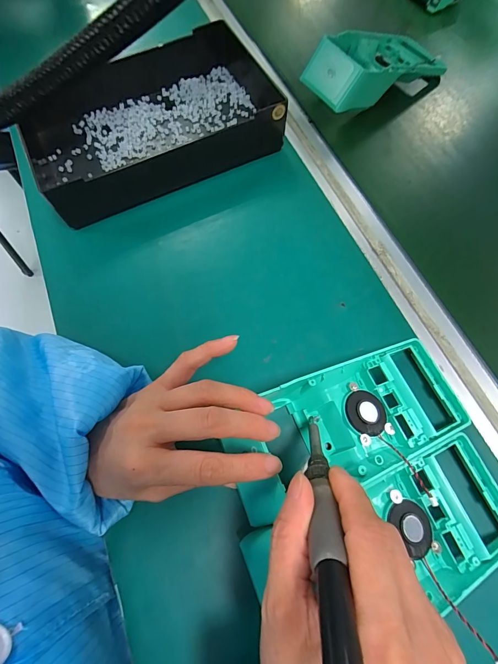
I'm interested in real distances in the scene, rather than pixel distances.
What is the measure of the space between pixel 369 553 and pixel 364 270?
0.255m

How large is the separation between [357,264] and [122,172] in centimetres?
24.7

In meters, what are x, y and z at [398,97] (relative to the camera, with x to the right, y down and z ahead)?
(0.190, -0.298, 0.414)

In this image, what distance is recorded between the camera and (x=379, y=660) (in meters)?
0.108

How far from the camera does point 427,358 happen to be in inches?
10.98

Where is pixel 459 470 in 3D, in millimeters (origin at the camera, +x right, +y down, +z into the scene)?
(166, 109, 258)

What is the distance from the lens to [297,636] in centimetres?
13.2

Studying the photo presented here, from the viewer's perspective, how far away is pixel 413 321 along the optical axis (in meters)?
0.303

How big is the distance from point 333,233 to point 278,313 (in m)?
0.112

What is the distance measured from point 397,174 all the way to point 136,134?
33.6 centimetres

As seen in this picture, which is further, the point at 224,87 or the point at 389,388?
the point at 224,87

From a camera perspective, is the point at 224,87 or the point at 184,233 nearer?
the point at 184,233

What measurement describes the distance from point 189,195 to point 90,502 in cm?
30.5

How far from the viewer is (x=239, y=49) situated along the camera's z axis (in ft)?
1.318

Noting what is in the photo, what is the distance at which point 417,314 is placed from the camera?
1.010 feet

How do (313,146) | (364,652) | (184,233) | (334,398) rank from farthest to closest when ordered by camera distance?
(313,146) → (184,233) → (334,398) → (364,652)

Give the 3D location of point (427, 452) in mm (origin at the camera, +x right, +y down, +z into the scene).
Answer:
(132, 90, 242)

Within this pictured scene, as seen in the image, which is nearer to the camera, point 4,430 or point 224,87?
point 4,430

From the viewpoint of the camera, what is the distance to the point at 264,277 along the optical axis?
0.319 metres

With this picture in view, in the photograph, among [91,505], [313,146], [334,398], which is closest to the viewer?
[91,505]

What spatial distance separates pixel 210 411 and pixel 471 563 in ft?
0.668

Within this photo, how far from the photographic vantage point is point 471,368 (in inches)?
11.28

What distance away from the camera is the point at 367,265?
1.073 ft
